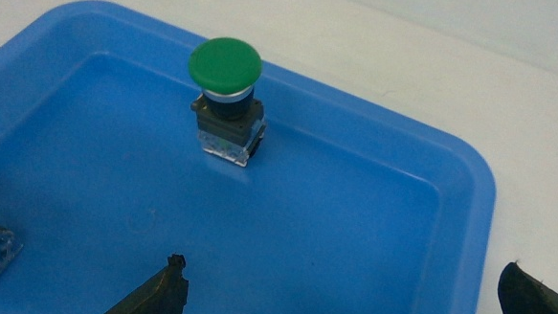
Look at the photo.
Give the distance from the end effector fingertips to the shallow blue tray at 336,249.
~0.14 m

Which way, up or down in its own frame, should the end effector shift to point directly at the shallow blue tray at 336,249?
down

